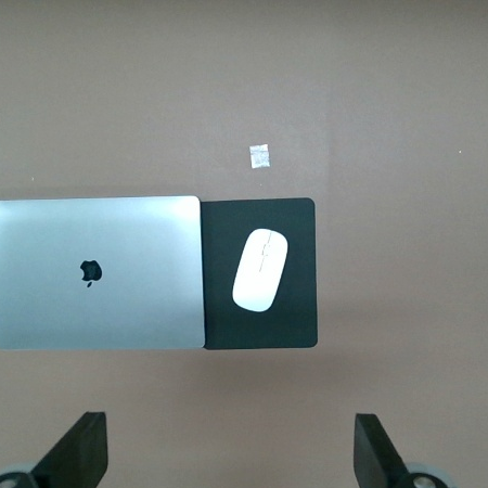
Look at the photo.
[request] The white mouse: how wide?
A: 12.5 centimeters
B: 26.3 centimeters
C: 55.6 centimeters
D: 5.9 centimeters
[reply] D
